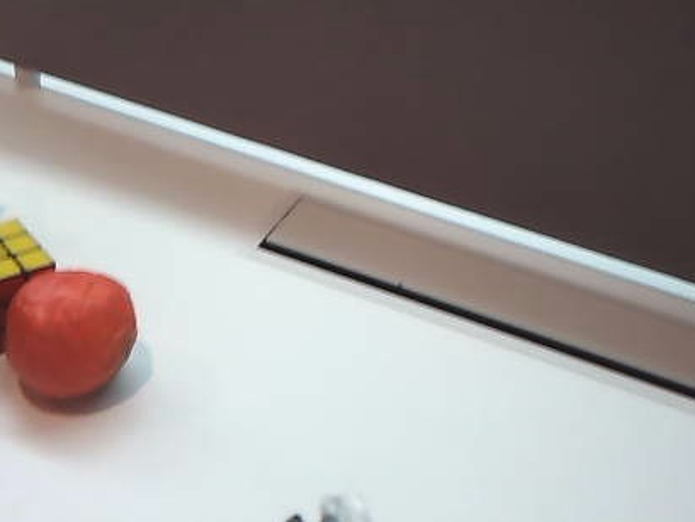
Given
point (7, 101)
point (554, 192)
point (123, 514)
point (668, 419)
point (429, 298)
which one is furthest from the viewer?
point (7, 101)

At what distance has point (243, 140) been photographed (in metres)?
0.779

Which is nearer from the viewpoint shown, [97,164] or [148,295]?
[148,295]

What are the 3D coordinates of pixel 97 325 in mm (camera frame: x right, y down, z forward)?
(-141, 36, 448)

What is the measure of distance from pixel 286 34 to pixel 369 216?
0.176m

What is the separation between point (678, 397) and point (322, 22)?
413 millimetres

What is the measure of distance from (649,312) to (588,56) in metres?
0.225

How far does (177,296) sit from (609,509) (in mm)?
325

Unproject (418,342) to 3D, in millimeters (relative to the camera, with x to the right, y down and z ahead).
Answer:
(53, 61, 574)

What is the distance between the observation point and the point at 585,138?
627 millimetres

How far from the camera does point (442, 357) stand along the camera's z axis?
1.849 ft

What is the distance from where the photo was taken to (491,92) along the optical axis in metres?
0.632

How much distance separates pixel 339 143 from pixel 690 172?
11.93 inches

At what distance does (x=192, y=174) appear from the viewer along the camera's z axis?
71.3 cm

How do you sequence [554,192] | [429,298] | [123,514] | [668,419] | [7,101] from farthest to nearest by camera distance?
1. [7,101]
2. [554,192]
3. [429,298]
4. [668,419]
5. [123,514]

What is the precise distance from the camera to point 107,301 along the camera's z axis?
45.5 cm

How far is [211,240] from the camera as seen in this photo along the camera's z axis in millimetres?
633

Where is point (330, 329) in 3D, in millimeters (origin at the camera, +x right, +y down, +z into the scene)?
(-12, 50, 568)

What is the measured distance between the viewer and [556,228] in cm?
67.8

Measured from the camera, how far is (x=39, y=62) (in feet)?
2.518

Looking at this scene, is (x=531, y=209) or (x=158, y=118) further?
(x=158, y=118)

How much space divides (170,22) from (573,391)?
0.468m

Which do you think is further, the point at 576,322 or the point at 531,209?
the point at 531,209
